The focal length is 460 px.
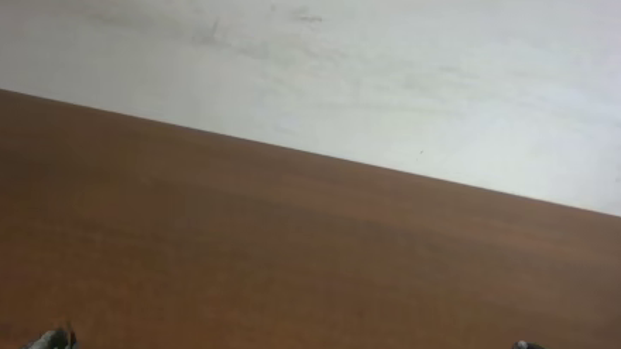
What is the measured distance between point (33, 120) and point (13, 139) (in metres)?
0.055

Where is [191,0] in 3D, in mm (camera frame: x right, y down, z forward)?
(-145, -209, 562)

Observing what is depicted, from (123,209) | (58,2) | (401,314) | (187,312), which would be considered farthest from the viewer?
(58,2)

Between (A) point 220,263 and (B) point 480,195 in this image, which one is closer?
(A) point 220,263

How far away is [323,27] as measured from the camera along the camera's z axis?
1.851ft

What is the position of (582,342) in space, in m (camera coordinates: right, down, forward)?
(0.232, 0.144, 0.386)

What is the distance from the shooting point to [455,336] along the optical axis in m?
0.363

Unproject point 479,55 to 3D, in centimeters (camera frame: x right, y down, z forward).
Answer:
(20.3, -14.2, 56.5)

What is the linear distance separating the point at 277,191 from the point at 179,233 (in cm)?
13.8

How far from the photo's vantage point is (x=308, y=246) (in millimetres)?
435

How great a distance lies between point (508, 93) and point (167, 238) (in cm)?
44.2

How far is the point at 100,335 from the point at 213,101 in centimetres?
37.5

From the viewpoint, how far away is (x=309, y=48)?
575mm

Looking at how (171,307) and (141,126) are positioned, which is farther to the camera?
(141,126)

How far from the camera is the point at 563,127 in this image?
593 mm

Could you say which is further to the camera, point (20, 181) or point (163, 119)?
point (163, 119)

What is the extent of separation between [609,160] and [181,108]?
0.569 m

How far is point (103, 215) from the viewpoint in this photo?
41.7 cm

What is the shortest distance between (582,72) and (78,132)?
24.22 inches

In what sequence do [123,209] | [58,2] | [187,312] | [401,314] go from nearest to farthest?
[187,312], [401,314], [123,209], [58,2]

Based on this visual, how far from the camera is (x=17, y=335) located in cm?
28.4

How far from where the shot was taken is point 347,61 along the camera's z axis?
1.898 feet

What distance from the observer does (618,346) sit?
1.279 feet
